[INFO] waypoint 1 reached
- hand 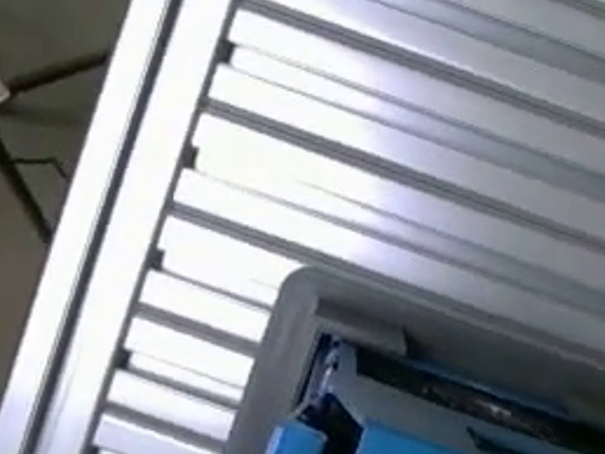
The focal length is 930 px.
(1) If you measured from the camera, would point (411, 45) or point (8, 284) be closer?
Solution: Point (411, 45)
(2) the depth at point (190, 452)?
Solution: 13.7 inches
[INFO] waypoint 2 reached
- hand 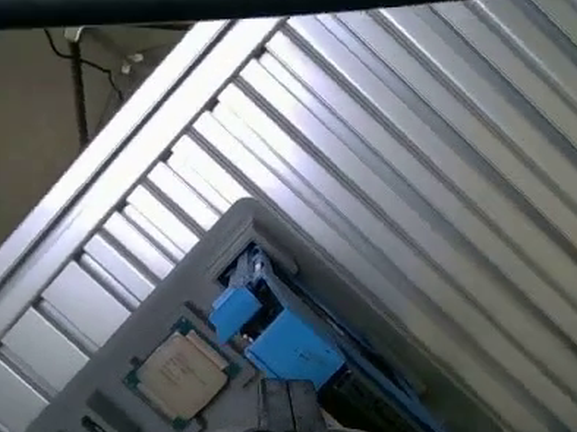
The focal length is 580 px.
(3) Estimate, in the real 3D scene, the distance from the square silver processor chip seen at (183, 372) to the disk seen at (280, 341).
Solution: 6.3 inches
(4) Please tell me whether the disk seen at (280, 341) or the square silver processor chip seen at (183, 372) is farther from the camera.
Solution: The square silver processor chip
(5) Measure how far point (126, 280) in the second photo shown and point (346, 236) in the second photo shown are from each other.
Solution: 5.3 inches
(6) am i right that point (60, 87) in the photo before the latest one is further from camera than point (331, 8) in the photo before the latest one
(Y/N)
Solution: Y
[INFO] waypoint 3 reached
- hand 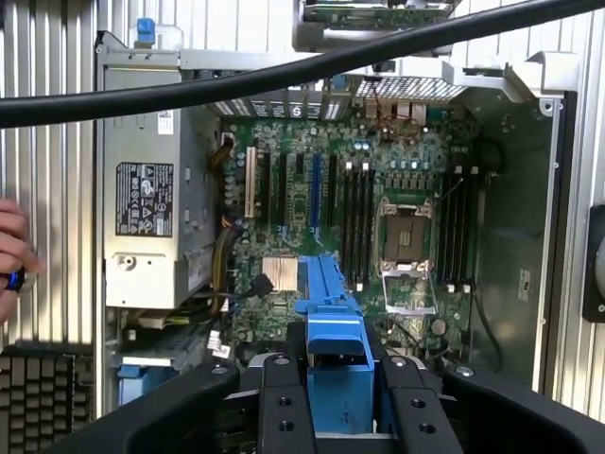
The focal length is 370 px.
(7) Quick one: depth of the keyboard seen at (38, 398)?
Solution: 18.8 inches
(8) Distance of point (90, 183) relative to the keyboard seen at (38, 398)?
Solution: 11.3 inches
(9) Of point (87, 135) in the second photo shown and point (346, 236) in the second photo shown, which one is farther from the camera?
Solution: Point (87, 135) in the second photo shown
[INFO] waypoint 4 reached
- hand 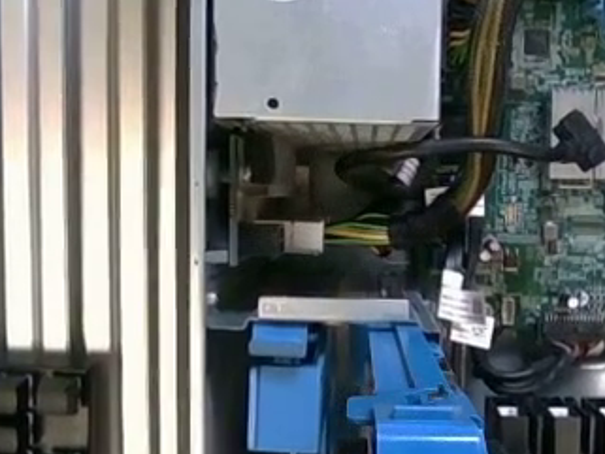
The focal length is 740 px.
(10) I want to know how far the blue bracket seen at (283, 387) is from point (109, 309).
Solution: 7.5 inches
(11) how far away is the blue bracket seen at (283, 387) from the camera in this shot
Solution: 8.7 inches
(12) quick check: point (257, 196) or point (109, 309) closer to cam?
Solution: Point (257, 196)
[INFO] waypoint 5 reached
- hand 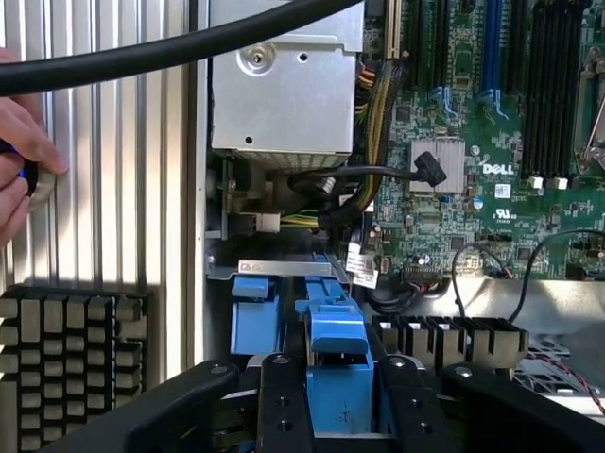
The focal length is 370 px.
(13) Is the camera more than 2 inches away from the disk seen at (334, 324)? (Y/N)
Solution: Y
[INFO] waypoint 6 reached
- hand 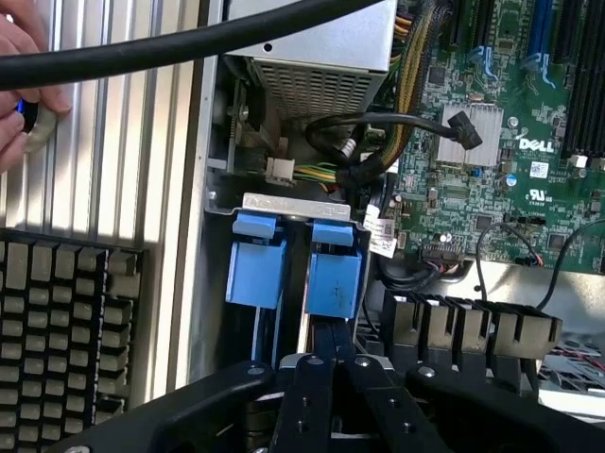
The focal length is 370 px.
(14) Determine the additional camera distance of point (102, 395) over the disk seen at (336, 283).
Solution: 5.7 inches
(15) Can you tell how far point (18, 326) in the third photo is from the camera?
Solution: 19.9 inches
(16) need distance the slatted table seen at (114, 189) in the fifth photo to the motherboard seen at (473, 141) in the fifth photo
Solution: 12.5 inches
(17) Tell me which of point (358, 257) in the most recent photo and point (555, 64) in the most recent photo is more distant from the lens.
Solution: Point (555, 64) in the most recent photo
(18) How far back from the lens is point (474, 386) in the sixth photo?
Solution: 3.7 inches
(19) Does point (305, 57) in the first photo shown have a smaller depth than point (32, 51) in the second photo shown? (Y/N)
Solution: Y
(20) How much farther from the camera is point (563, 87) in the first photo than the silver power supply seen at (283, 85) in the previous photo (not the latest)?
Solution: 6.8 inches
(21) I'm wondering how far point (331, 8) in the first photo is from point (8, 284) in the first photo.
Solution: 39.5 inches
